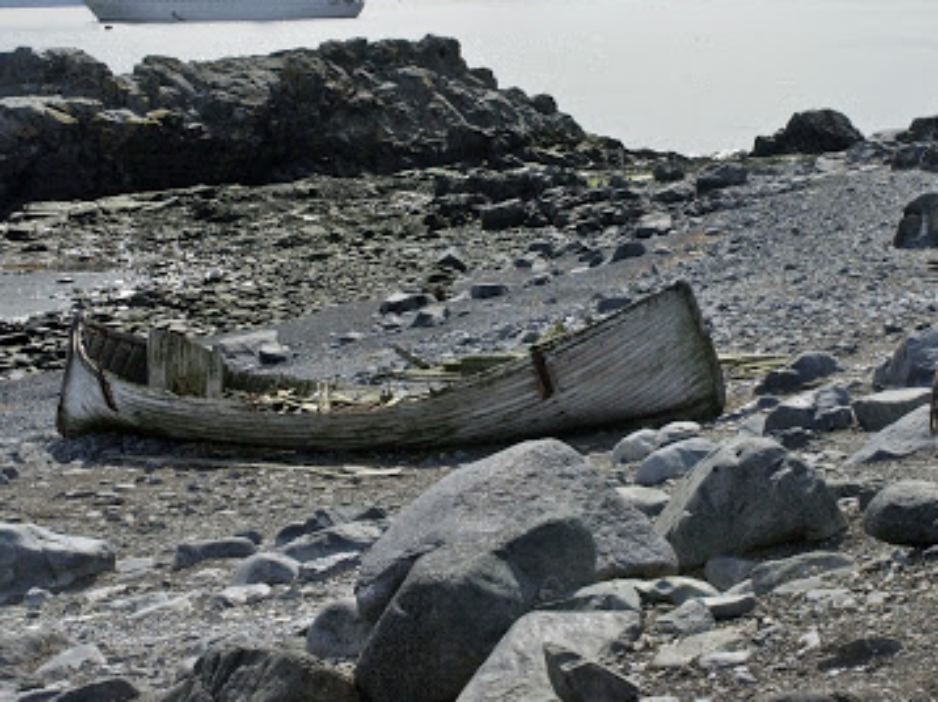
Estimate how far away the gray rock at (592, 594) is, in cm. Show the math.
Opposite edges: (544, 604), (642, 605)
Real size ≈ 35.7 cm
Size in the image = √((642 - 544)² + (605 - 604)²) = 98 px
Focal length ≈ 1570 px
Distance from the camera = focal length × real size / size in the image = 1570 × 35.7 / 98 = 571.9 cm
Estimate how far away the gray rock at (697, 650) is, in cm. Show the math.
Opposite edges: (650, 663), (741, 632)
Real size ≈ 31.8 cm
Size in the image = √((741 - 650)² + (663 - 632)²) = 96 px
Distance from the camera = focal length × real size / size in the image = 1570 × 31.8 / 96 = 520.1 cm
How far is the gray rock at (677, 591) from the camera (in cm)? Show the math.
Opposite edges: (637, 590), (717, 590)
Real size ≈ 30.2 cm
Size in the image = 717 - 637 = 80 px
Distance from the camera = focal length × real size / size in the image = 1570 × 30.2 / 80 = 592.7 cm
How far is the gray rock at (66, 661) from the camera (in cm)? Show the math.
Opposite edges: (34, 673), (104, 655)
Real size ≈ 31.2 cm
Size in the image = √((104 - 34)² + (673 - 655)²) = 72 px
Distance from the camera = focal length × real size / size in the image = 1570 × 31.2 / 72 = 680.3 cm
